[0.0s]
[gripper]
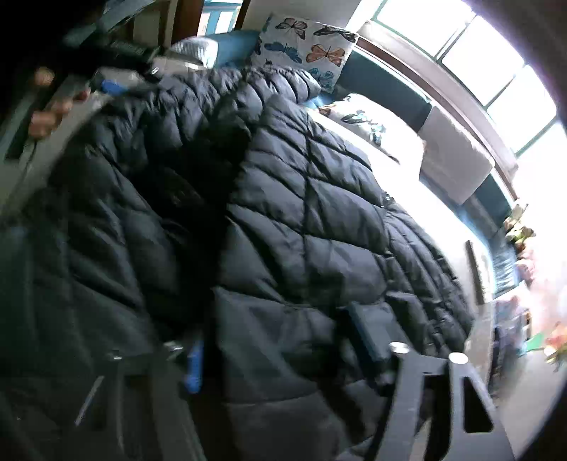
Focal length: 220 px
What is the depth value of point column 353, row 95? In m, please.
1.078
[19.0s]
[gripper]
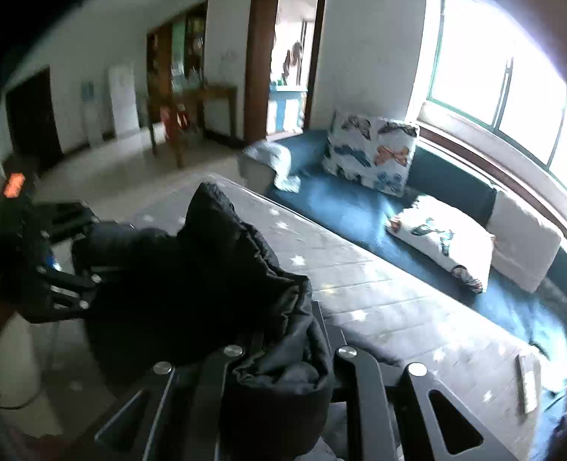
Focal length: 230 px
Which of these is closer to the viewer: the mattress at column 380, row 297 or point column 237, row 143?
mattress at column 380, row 297
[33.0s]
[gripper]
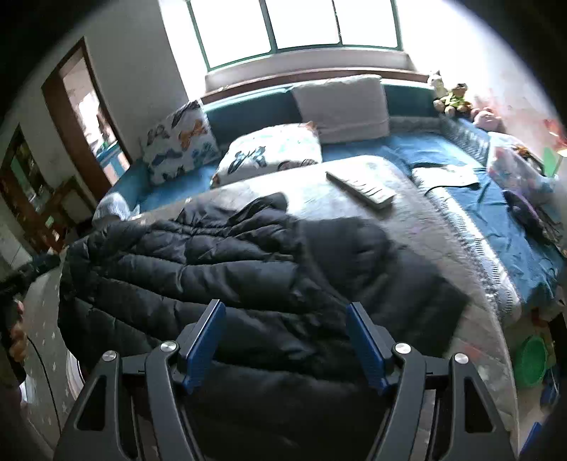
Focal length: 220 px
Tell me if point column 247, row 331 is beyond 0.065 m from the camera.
yes
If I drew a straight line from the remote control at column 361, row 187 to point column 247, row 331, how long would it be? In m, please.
0.276
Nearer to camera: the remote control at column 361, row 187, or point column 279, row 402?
point column 279, row 402
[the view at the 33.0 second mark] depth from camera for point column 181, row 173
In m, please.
1.466
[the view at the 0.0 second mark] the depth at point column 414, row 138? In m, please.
1.012
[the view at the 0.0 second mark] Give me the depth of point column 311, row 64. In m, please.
1.067
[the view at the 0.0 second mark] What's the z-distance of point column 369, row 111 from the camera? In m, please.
0.983
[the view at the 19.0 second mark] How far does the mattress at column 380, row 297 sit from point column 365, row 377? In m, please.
0.311
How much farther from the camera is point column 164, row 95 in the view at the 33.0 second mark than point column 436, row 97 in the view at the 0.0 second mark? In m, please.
0.200
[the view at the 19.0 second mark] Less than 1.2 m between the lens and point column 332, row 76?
no
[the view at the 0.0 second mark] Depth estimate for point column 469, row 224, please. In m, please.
1.111
